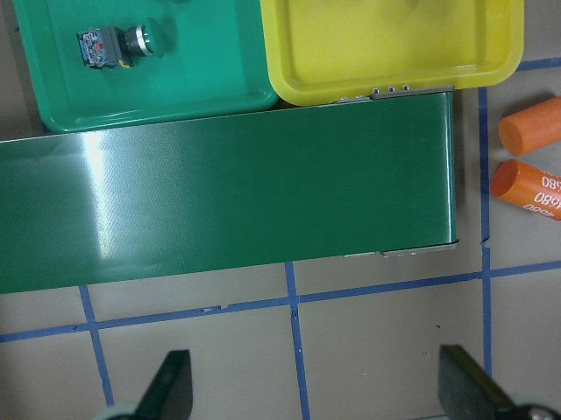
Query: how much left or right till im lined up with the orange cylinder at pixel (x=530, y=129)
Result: 25cm right
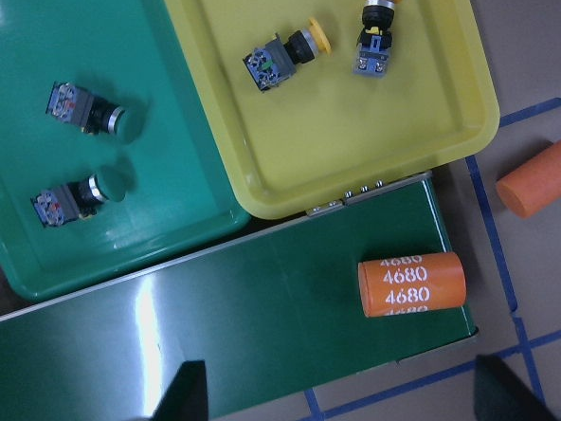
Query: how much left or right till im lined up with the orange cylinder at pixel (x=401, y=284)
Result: 7cm right
